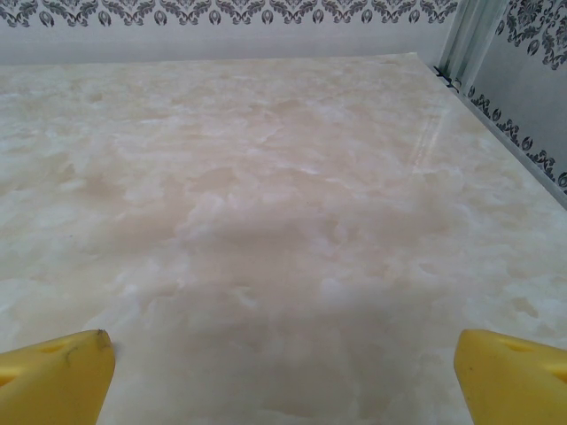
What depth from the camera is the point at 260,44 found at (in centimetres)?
42.2

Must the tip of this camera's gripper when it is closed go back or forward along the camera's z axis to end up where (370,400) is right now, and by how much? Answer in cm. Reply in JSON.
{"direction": "forward", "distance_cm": 6.7}

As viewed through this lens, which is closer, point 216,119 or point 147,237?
point 147,237

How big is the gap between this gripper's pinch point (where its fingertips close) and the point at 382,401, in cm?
9.5

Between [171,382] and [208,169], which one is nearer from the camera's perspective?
[171,382]

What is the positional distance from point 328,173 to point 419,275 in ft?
0.344

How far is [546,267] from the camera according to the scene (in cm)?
21.6

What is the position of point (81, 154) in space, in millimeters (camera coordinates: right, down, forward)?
(-163, -50, 279)

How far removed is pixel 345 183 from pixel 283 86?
0.163 meters

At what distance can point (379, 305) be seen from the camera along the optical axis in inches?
7.68

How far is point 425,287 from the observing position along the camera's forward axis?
204 millimetres

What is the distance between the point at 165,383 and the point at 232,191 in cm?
13.5

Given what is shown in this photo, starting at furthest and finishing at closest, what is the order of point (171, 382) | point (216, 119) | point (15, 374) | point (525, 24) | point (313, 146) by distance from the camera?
point (525, 24)
point (216, 119)
point (313, 146)
point (171, 382)
point (15, 374)

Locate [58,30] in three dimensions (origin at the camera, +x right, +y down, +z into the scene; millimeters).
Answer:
(-249, -205, 380)

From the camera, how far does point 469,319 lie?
19.0 centimetres

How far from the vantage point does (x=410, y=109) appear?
34.8cm

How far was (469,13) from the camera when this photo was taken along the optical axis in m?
0.415

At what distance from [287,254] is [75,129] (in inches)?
8.92

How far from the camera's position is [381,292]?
201mm

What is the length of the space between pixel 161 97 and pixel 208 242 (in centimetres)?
19.7

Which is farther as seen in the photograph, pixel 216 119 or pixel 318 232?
pixel 216 119

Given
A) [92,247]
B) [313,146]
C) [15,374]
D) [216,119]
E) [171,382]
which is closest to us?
[15,374]

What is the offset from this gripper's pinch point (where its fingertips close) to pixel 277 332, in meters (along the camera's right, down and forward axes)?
(-0.004, 0.025, 0.088)

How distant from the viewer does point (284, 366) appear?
0.557ft

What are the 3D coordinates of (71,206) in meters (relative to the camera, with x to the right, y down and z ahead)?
(-0.147, -0.007, 0.239)

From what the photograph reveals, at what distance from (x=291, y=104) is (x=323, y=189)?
12.5 centimetres

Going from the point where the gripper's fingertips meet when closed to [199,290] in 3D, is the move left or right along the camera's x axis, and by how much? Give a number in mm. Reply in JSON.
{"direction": "left", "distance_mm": 48}
